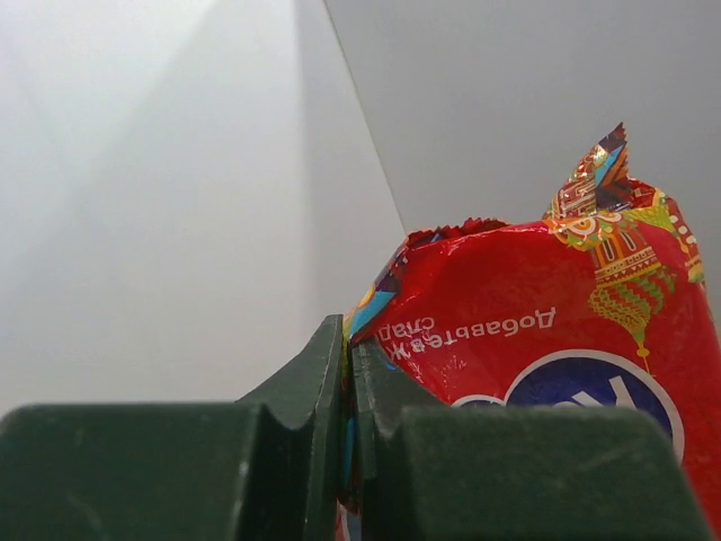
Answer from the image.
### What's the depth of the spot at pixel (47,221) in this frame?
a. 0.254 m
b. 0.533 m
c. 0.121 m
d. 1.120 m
a. 0.254 m

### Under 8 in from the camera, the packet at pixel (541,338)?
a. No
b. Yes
b. Yes

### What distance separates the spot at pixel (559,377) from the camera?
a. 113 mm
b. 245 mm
a. 113 mm

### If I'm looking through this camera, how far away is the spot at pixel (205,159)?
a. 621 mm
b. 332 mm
b. 332 mm

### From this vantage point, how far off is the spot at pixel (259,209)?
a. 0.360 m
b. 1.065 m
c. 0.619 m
a. 0.360 m

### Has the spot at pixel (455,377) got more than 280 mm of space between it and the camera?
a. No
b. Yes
a. No

